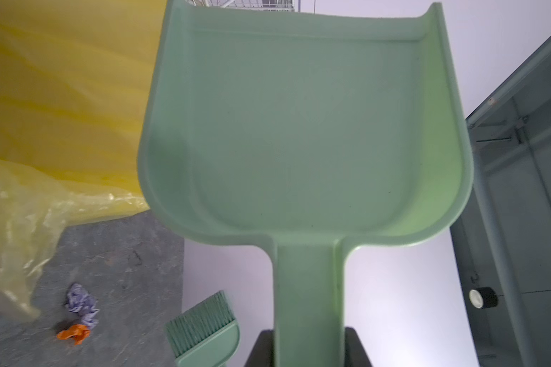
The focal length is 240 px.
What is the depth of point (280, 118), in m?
0.129
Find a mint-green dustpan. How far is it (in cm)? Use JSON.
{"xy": [303, 127], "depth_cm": 12.9}
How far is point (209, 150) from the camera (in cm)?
12.4
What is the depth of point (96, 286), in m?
0.434
